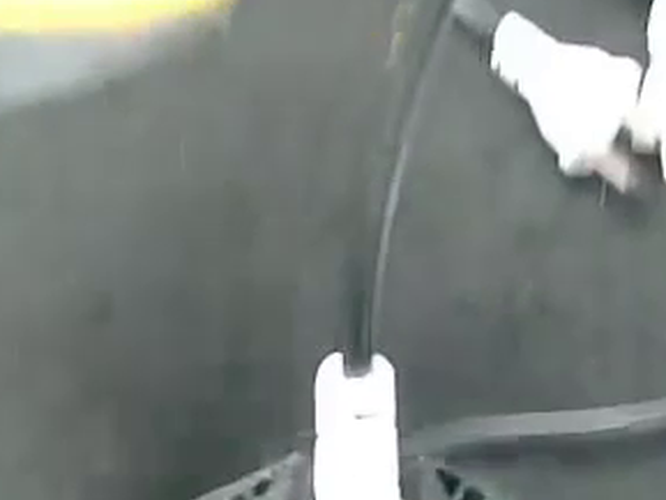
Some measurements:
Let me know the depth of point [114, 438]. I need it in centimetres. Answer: Approximately 24 cm.
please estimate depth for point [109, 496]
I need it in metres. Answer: Approximately 0.23 m.
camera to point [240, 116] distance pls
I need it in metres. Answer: Approximately 0.27 m.
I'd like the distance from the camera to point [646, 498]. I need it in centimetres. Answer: Approximately 22 cm.
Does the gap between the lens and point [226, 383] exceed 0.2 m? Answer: Yes.
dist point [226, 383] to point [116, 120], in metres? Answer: Approximately 0.08 m.
